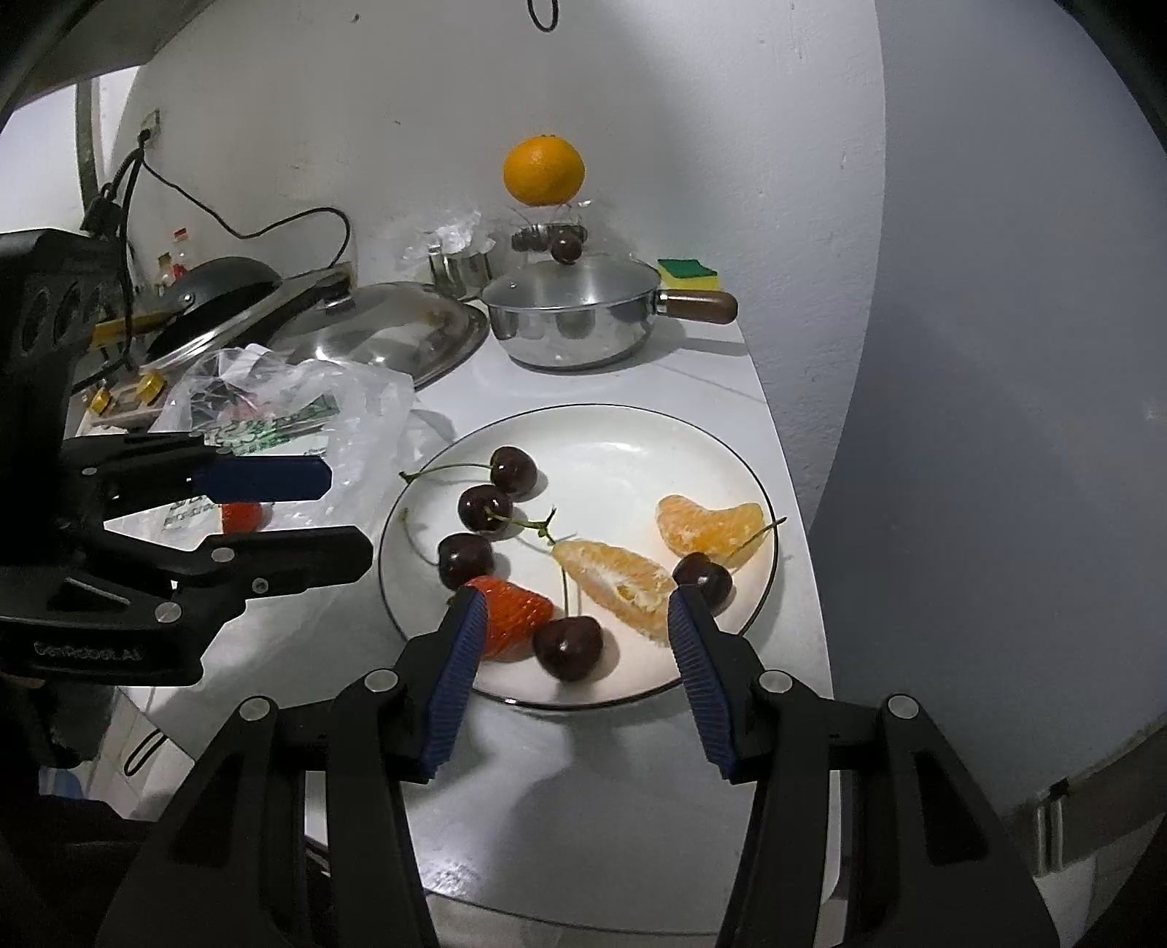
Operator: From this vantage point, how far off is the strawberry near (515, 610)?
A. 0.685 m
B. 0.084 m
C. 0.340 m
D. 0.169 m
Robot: D. 0.169 m
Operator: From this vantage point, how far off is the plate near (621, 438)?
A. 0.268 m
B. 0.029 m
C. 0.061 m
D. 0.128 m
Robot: A. 0.268 m
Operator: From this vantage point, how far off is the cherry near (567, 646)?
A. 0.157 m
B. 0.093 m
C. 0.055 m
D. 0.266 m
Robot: A. 0.157 m
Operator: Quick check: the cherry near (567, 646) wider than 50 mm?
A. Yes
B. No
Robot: B. No
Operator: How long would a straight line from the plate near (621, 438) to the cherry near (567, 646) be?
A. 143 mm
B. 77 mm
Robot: A. 143 mm
